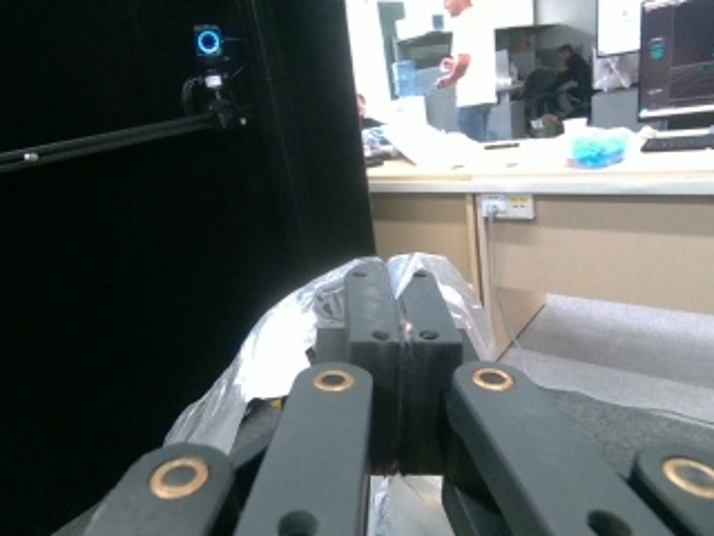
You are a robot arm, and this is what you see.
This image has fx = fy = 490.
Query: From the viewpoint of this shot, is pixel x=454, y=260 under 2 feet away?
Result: No.
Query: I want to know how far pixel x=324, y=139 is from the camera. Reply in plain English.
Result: The estimated depth of pixel x=324, y=139 from the camera is 4.7 feet.
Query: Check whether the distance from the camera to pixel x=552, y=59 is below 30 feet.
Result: Yes.
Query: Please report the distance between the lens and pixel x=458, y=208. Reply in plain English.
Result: Relative to the camera, pixel x=458, y=208 sits at a depth of 5.4 feet.
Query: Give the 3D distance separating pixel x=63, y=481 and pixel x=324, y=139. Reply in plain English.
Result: The straight-line distance between pixel x=63, y=481 and pixel x=324, y=139 is 3.7 feet.
